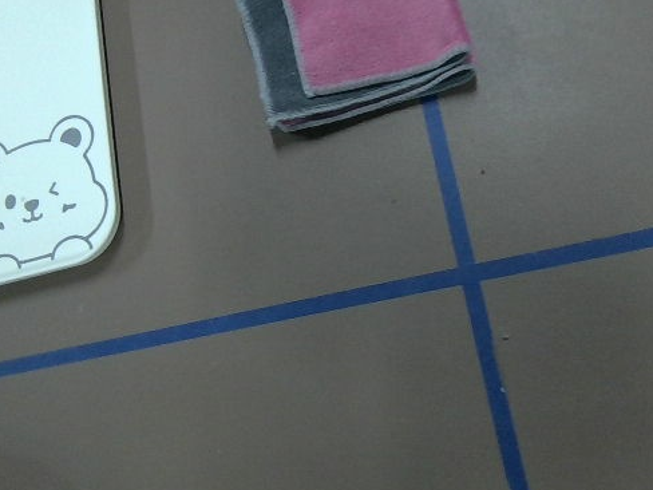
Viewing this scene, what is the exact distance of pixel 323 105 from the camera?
37.8 cm

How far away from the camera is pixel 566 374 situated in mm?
326

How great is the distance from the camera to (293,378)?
36.3 centimetres

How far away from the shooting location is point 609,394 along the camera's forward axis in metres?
0.318

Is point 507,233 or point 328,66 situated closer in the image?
point 507,233

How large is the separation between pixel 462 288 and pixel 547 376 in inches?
2.54

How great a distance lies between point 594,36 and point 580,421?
217 mm

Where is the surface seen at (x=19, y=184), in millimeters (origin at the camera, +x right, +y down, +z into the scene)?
(-217, -43, 440)

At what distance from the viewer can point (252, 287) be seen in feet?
1.249

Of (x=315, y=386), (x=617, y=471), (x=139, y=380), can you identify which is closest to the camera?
(x=617, y=471)

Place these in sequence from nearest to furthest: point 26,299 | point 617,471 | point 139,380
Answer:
1. point 617,471
2. point 139,380
3. point 26,299

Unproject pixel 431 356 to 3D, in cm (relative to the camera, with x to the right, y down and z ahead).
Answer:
(5.9, 6.2, 34.5)

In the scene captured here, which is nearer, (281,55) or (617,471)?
(617,471)

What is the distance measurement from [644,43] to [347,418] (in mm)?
273

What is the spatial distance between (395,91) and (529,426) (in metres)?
0.205

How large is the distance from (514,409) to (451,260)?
8.7cm

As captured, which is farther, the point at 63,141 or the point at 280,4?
the point at 63,141

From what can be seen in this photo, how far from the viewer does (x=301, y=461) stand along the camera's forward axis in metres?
0.353

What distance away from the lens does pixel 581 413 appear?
320mm

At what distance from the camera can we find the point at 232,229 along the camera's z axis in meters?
0.391

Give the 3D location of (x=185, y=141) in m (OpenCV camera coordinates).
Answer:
(-0.094, -0.069, 0.413)

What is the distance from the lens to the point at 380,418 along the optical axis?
13.62 inches

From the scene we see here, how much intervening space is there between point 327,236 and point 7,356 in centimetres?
23.1
